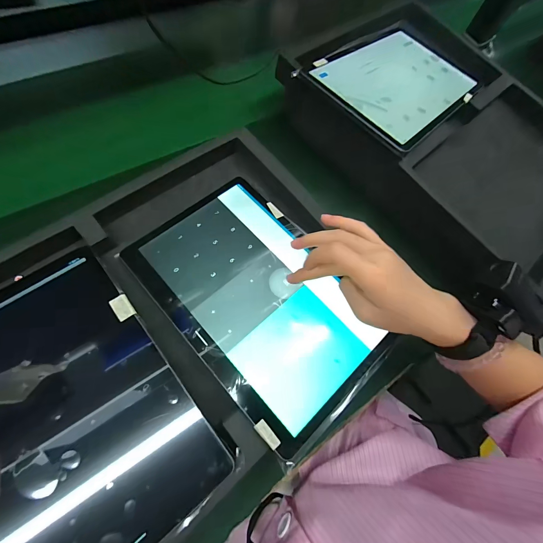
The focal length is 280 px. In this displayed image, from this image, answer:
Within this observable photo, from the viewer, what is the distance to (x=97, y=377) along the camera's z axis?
111.2 centimetres

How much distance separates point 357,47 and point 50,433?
1.366 m

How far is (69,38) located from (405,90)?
65.7cm

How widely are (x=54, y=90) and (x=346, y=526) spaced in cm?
63.5

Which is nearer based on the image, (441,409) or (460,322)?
(460,322)

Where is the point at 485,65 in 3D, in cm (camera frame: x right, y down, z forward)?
(32.1, -30.8, 42.0)

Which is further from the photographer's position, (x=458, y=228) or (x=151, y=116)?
(x=151, y=116)

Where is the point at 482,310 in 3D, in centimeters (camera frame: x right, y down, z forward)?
(18.2, 3.3, 24.2)

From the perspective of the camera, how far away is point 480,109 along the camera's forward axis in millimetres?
388

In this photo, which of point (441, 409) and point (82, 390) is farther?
point (82, 390)

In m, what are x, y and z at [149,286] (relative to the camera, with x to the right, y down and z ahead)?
(-0.121, 0.015, 0.278)

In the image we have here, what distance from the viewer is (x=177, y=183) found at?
0.338m

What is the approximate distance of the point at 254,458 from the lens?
9.22 inches

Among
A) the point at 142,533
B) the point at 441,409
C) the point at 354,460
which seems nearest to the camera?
the point at 142,533

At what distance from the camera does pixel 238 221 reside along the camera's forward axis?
317 mm

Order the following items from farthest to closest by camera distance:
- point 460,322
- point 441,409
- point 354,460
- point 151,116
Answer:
point 441,409 > point 151,116 > point 354,460 > point 460,322

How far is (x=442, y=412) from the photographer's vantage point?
0.846m

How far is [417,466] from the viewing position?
0.959 ft

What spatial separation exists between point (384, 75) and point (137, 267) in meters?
0.394

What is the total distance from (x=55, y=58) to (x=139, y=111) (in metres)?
0.238

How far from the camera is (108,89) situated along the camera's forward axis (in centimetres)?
47.7

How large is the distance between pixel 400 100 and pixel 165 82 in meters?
0.437

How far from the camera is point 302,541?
0.235m
